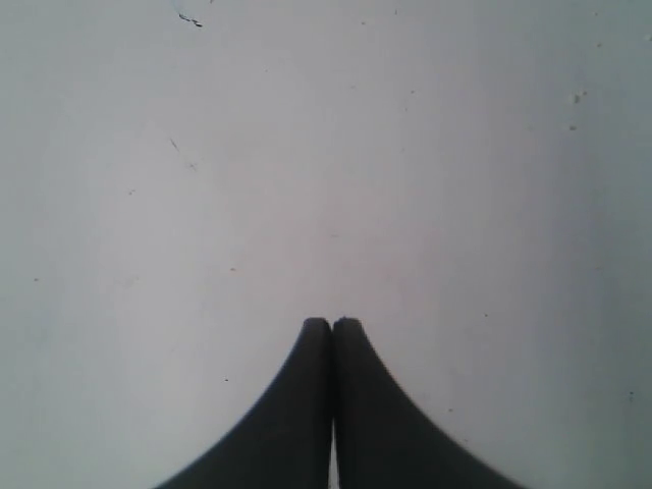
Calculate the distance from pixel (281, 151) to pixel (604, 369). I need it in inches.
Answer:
8.5 in
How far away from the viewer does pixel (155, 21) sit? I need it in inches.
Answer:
11.2 in
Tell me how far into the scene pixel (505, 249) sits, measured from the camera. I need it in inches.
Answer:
11.1 in
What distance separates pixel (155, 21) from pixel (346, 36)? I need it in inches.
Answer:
4.3 in
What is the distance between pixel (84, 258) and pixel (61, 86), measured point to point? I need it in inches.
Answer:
3.8 in
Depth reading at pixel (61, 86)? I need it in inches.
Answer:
11.2 in
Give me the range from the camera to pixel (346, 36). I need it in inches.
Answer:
11.3 in
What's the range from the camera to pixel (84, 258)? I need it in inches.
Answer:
11.0 in
